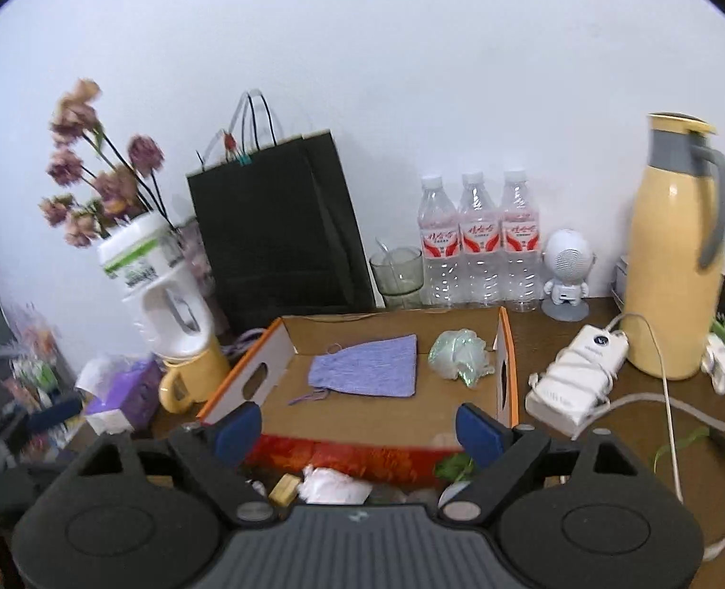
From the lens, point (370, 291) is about 632 mm away.
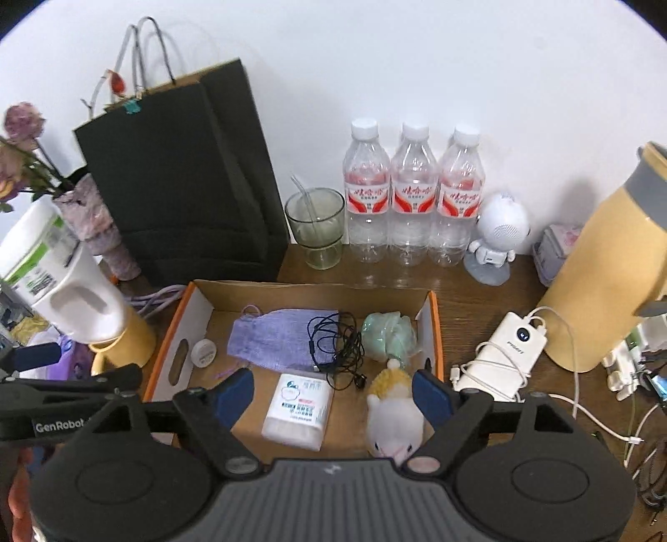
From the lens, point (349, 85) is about 311 mm away.
